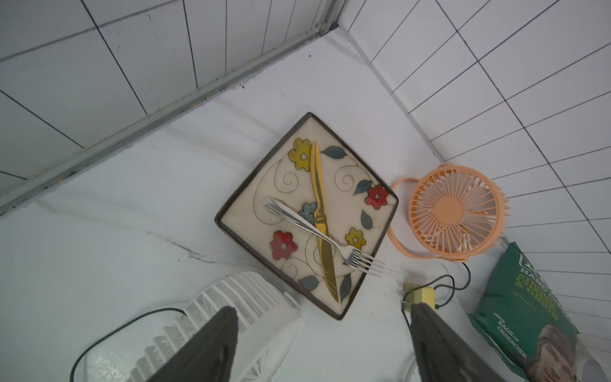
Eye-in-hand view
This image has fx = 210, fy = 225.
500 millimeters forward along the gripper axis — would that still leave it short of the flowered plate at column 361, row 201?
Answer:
No.
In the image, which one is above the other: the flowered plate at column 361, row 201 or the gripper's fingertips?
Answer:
The flowered plate at column 361, row 201.
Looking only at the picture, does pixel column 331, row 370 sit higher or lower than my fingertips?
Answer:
Lower.
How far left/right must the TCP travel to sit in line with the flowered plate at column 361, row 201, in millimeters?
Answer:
81 millimeters to the right.
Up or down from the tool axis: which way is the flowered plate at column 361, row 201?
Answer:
Down.
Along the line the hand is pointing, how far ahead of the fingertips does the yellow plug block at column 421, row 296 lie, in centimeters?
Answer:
Approx. 17.5 centimeters.
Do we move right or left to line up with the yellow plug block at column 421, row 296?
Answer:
Right.
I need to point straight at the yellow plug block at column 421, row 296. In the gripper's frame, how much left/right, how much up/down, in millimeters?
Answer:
177 millimeters to the right; 212 millimeters down.
